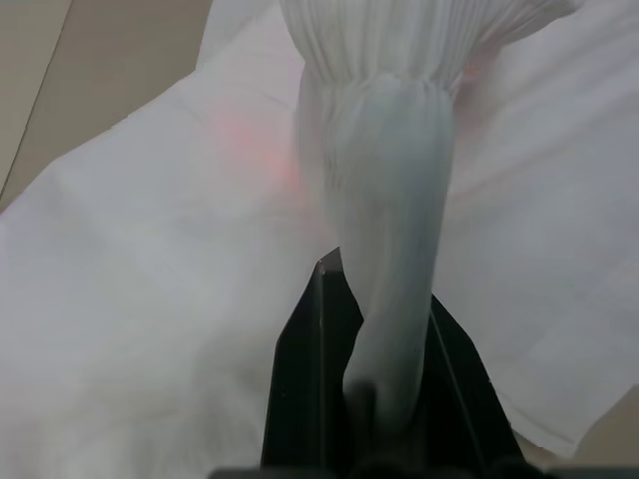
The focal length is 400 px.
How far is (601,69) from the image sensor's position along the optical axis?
183 millimetres

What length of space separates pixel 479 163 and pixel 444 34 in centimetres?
12.6

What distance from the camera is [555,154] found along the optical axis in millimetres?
172

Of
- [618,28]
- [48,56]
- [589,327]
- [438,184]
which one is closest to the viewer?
[438,184]

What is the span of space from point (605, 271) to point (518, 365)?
5.3 centimetres

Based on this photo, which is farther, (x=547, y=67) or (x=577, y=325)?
(x=547, y=67)

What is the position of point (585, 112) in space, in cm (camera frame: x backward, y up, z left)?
(-17.7, 5.9, -12.2)

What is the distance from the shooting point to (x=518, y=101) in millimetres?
184

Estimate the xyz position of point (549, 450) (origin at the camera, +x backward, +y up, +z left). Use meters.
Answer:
(-0.129, -0.070, -0.077)

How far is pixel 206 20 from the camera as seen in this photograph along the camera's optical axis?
211mm

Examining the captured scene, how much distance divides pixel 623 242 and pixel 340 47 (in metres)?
0.150

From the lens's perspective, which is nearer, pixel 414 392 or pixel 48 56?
pixel 414 392

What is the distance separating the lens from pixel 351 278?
65 mm

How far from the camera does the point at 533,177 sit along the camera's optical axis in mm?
169

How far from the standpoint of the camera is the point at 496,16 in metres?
0.067

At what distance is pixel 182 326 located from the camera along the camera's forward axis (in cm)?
12.6

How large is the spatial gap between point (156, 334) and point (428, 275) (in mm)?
96

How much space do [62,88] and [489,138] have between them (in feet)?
0.755

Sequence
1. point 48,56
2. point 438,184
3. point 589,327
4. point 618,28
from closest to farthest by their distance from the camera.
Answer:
point 438,184, point 589,327, point 618,28, point 48,56

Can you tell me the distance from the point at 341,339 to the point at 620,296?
0.452 ft

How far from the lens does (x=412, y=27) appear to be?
0.060 metres

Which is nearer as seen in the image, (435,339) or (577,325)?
(435,339)

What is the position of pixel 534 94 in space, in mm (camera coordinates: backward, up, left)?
(-184, 69, -103)
